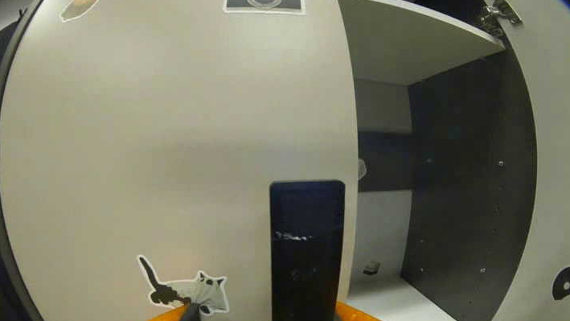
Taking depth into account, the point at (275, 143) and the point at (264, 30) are 7.5 cm apart.
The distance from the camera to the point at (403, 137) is 46.9 cm.
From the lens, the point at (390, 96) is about 45.7 cm away.
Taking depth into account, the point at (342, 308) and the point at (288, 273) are 5.5 cm apart.
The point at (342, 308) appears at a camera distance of 11.8 cm.
